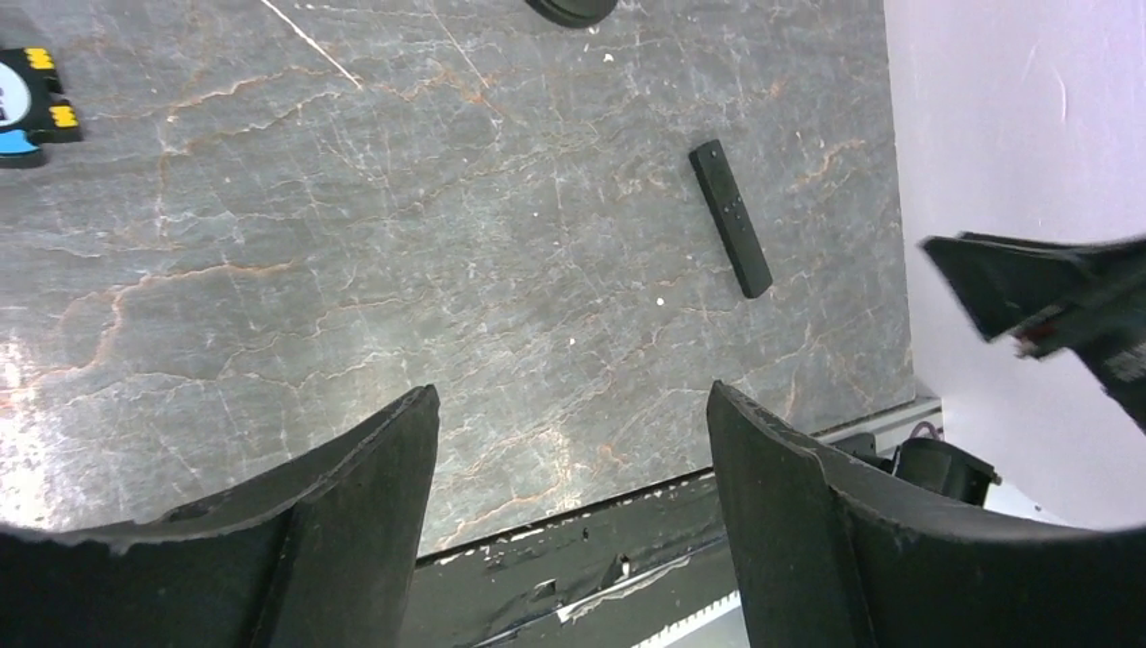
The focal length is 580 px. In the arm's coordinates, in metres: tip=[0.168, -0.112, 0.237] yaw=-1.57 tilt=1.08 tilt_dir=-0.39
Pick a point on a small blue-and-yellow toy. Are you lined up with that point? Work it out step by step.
Small blue-and-yellow toy: pixel (37, 115)
Spot straight below the gripper: (341, 383)
Gap right in the image ≈ -0.133 m
Gap up in the image ≈ 0.116 m
Image right, in the arm's axes = (cos(yaw), sin(yaw)) = (cos(-1.57), sin(-1.57)) = (0.001, -1.000)
Image up, in the arm's axes = (-sin(yaw), cos(yaw)) = (1.000, 0.001)
Move = gap right × image right + gap up × image up = -0.133 × (0.001, -1.000) + 0.116 × (1.000, 0.001) = (0.116, 0.133) m
New position = tip + move = (0.168, -0.112) + (0.116, 0.133) = (0.284, 0.021) m
Length of the move = √(0.116² + 0.133²) = 0.176 m
Lined up (within 0.02 m)? 0.176 ≥ 0.02, so no
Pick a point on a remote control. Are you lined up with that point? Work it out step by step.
Remote control: pixel (710, 162)
Spot straight below the gripper: (341, 383)
Gap right in the image ≈ 0.307 m
Gap up in the image ≈ 0.194 m
Image right, in the arm's axes = (cos(yaw), sin(yaw)) = (cos(-1.57), sin(-1.57)) = (0.001, -1.000)
Image up, in the arm's axes = (-sin(yaw), cos(yaw)) = (1.000, 0.001)
Move = gap right × image right + gap up × image up = 0.307 × (0.001, -1.000) + 0.194 × (1.000, 0.001) = (0.194, -0.307) m
New position = tip + move = (0.168, -0.112) + (0.194, -0.307) = (0.362, -0.419) m
Length of the move = √(0.194² + (-0.307)²) = 0.363 m
Lined up (within 0.02 m)? 0.363 ≥ 0.02, so no
